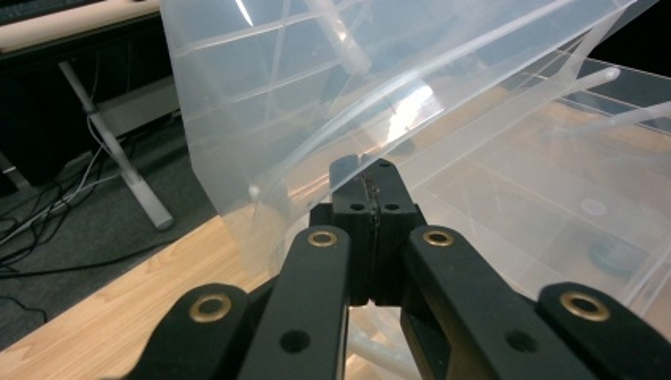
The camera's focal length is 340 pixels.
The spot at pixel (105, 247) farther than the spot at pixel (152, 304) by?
My estimate is 0.955 meters.
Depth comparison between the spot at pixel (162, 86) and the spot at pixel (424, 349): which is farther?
It's the spot at pixel (162, 86).
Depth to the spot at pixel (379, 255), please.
Roughly 0.088 meters from the viewpoint.
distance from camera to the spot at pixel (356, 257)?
Estimated at 0.088 meters.
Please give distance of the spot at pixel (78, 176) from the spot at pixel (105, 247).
Approximately 0.570 meters.
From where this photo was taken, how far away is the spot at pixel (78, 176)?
Estimated at 1.635 meters.
